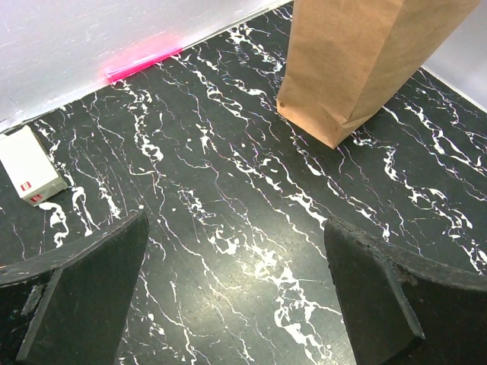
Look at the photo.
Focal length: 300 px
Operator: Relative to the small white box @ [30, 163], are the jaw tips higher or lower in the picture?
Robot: Lower.
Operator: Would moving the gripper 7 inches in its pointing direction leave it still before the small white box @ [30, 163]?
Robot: Yes.
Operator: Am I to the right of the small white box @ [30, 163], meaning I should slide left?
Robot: Yes.
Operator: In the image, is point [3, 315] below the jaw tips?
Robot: Yes.
